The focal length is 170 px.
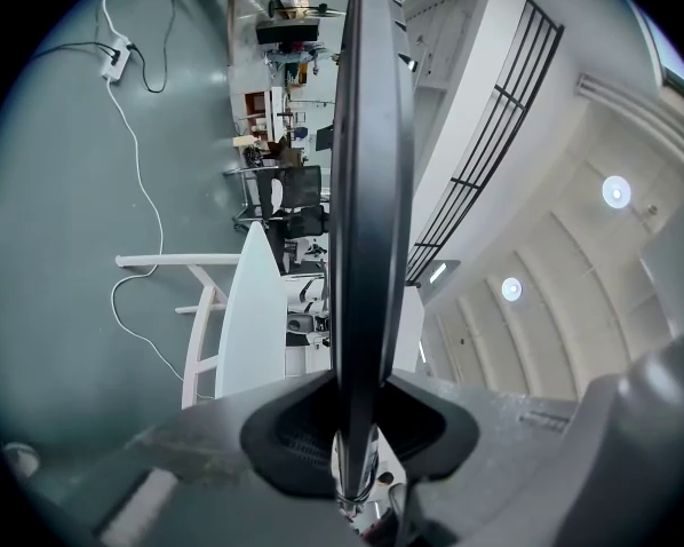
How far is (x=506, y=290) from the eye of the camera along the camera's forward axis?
2.828 meters

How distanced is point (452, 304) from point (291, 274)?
19.827ft

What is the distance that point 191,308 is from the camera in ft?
2.701

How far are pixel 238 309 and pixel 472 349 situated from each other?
22.679 feet

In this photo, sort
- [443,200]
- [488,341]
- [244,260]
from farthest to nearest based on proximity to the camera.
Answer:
1. [488,341]
2. [443,200]
3. [244,260]

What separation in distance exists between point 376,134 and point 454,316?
23.809 feet

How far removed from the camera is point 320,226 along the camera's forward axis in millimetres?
2372

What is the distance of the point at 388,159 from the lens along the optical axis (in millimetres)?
66

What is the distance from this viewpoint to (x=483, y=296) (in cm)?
466.2

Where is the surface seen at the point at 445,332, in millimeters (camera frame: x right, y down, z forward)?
(4158, 2361, 6039)

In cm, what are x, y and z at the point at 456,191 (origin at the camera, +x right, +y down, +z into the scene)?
(189.7, -139.5, 240.2)

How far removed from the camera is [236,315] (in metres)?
0.394

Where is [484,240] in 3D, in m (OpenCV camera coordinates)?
(3.347, -0.813, 3.321)

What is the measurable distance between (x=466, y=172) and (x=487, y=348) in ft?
17.585

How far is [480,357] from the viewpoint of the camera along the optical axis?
426.0 centimetres

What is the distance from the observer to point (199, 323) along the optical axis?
58.6 centimetres

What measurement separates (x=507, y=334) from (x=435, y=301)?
2.664 meters

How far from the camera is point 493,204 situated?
8.265 ft

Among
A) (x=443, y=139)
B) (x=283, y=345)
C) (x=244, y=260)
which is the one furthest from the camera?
(x=443, y=139)

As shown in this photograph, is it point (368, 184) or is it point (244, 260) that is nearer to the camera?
point (368, 184)

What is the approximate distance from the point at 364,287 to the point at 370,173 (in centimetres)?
5.0

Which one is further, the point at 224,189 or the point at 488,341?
the point at 488,341

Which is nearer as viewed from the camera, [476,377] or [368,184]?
[368,184]
